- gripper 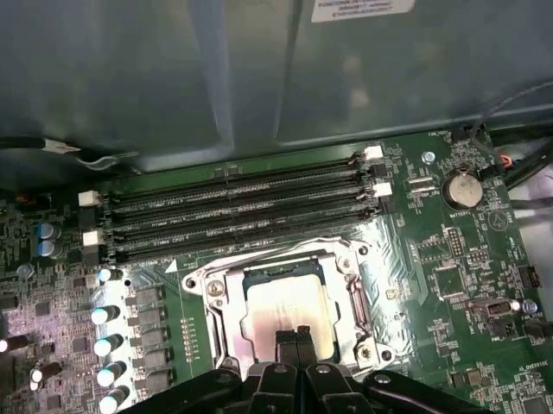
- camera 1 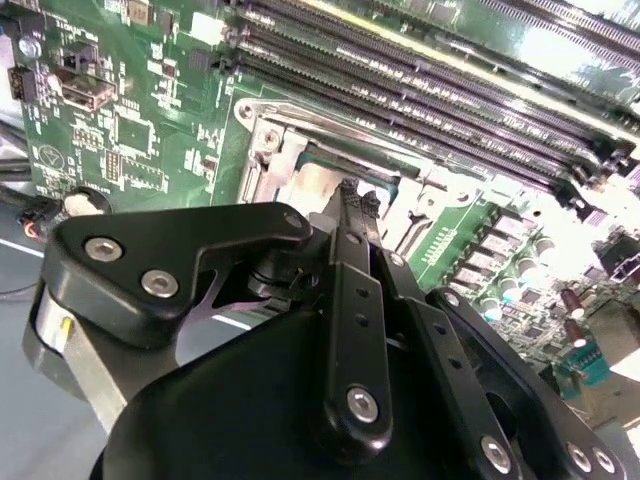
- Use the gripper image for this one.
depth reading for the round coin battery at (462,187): 19 centimetres
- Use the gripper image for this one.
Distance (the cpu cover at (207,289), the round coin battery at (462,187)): 15 centimetres
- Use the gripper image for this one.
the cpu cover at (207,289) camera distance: 17 centimetres
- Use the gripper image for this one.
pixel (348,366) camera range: 17 centimetres
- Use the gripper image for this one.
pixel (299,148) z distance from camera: 20 centimetres
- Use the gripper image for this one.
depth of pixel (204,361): 17 centimetres
